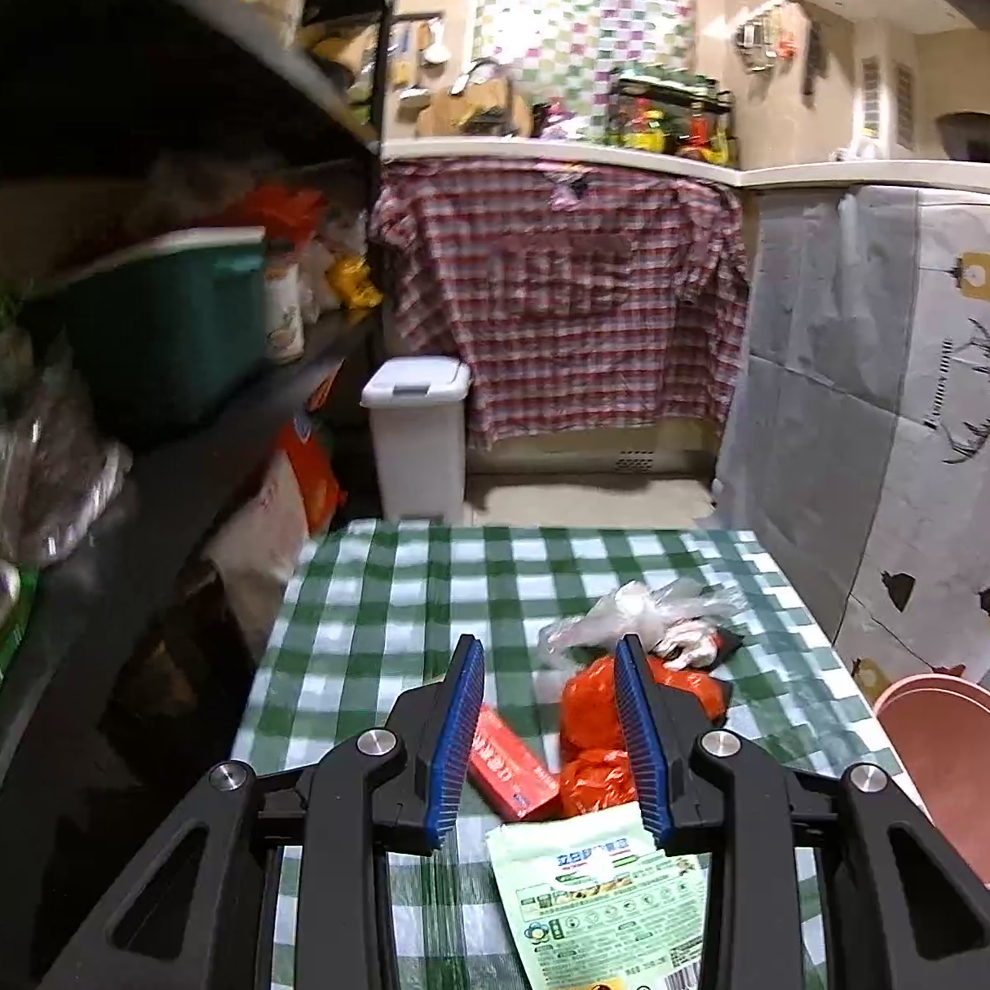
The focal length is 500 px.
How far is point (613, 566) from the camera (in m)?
0.486
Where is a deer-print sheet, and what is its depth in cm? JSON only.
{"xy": [960, 504], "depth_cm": 48.4}
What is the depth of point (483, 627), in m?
0.401
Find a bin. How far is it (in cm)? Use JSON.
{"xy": [412, 397], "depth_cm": 83.9}
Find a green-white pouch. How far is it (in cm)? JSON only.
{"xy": [602, 912], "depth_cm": 18.1}
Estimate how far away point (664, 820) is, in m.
0.065
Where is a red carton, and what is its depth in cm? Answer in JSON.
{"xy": [507, 773], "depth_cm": 26.4}
